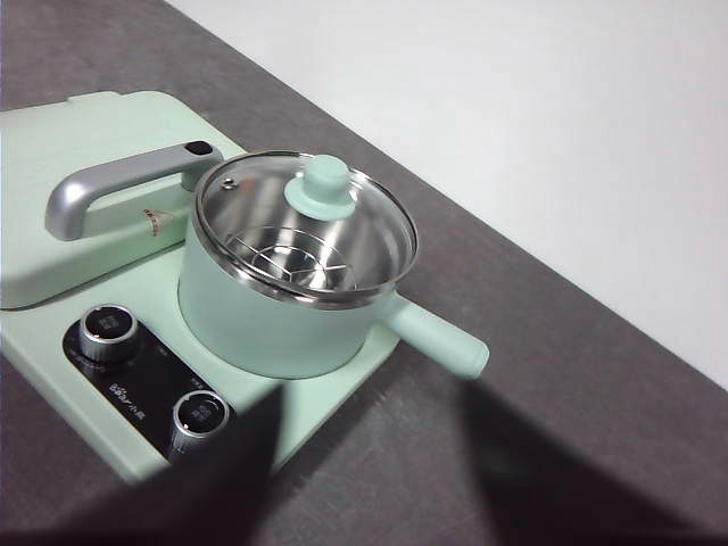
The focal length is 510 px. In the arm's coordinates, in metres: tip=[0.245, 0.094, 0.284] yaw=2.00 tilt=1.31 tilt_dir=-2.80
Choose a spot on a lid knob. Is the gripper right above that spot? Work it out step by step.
Lid knob: at (316, 193)
Spot straight below the gripper: below the picture
Gap right in the picture ≈ -0.014 m
Gap up in the picture ≈ 0.222 m
Picture right, in the arm's axes = (cos(yaw), sin(yaw)) = (cos(2.00), sin(2.00)) = (-0.416, 0.909)
Picture up, in the arm's axes = (-sin(yaw), cos(yaw)) = (-0.909, -0.416)
Move = gap right × picture right + gap up × picture up = -0.014 × (-0.416, 0.909) + 0.222 × (-0.909, -0.416) = (-0.196, -0.105) m
Goal = tip + move = (0.245, 0.094) + (-0.196, -0.105) = (0.049, -0.011) m
Distance to move = √((-0.196)² + (-0.105)²) = 0.222 m
Lined up (within 0.02 m)? 0.222 ≥ 0.02, so no
